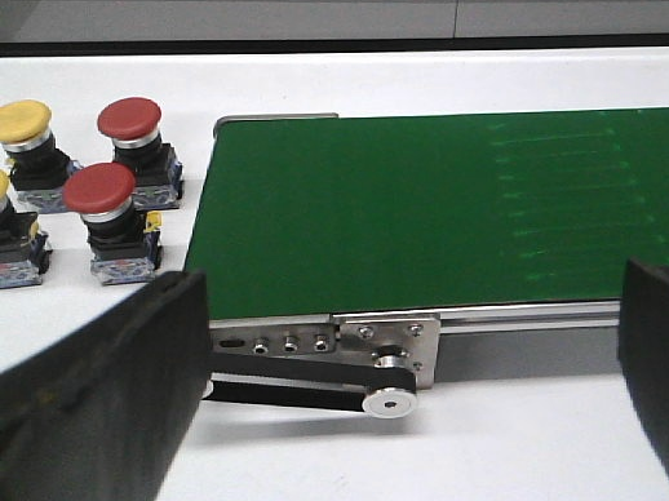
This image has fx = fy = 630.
A gripper closing on the red button located at (131, 118) needs an opening of about 36 millimeters.
In camera coordinates, the yellow button located at (23, 120) has a depth of 395 millimeters.
Along the camera's viewing axis, the green conveyor belt is 354 millimeters out.
